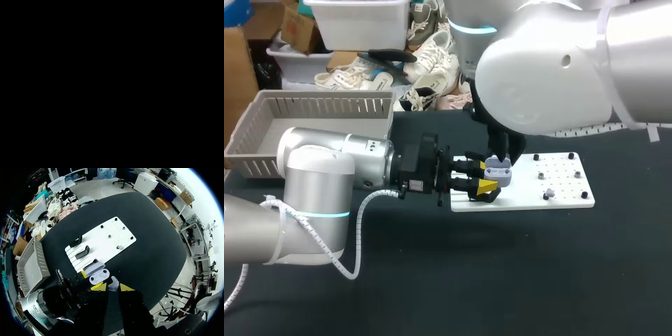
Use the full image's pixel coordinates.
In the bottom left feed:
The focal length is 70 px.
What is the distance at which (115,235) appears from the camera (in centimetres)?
31.9

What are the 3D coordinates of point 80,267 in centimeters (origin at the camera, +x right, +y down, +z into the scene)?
(-13.7, 4.7, 28.1)

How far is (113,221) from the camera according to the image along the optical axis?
12.98 inches

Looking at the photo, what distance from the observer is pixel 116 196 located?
38.0 cm

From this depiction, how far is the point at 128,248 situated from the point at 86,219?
0.254m

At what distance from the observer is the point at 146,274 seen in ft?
1.030

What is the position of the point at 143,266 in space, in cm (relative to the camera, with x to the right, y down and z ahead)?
(13.9, 4.9, 31.8)

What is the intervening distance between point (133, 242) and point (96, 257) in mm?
175

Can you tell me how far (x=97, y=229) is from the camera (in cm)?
31.5

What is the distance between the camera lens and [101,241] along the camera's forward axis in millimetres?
307

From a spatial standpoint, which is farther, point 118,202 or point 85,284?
point 118,202

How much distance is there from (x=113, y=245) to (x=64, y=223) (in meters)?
0.302

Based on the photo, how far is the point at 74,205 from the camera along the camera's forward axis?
20.27 inches

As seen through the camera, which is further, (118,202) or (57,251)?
(118,202)

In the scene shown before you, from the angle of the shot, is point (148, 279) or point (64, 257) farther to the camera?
point (148, 279)

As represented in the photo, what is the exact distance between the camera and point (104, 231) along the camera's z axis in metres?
0.316

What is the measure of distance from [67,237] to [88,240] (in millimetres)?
117
